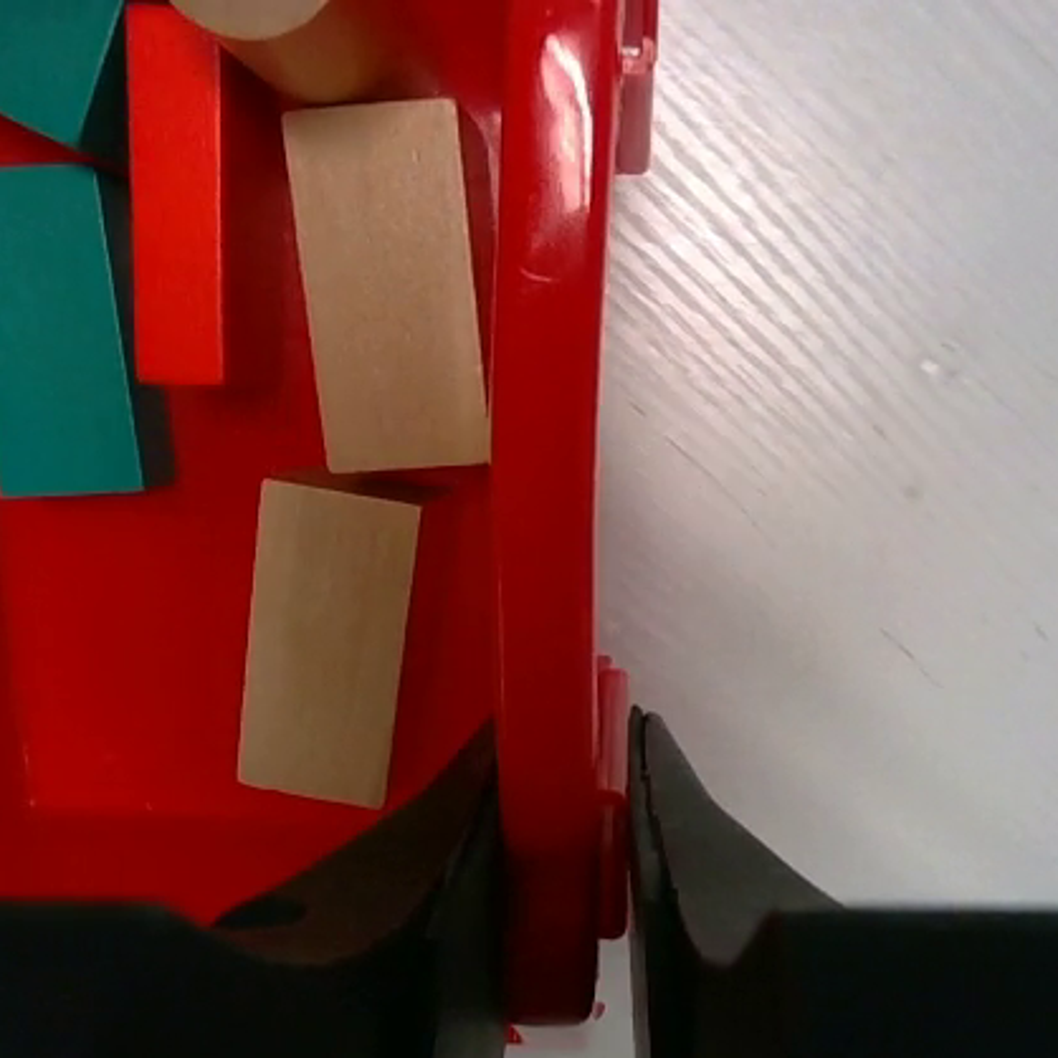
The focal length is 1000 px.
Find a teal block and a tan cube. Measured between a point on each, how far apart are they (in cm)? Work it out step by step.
Teal block: at (39, 234), depth ≈ 14.8 cm
Tan cube: at (375, 170), depth ≈ 13.4 cm
Offset across the image ≈ 5.5 cm
Depth offset = 14.8 − 13.4 = 1.4 cm
Distance = √(offset across the image² + depth offset²) = √(5.5² + 1.4²) = 5.7 cm
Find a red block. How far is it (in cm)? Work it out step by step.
Pixel: (178, 69)
Edge pixels: (132, 193), (224, 193)
Size in the image = 224 − 132 = 92 px
True size ≈ 1.3 cm
Depth = focal length × true size / size in the image = 1000 × 1.3 / 92 = 14.1 cm
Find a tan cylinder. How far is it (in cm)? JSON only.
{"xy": [320, 51], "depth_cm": 11.8}
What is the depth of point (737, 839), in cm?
9.6
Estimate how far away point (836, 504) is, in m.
0.194
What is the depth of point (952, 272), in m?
0.184
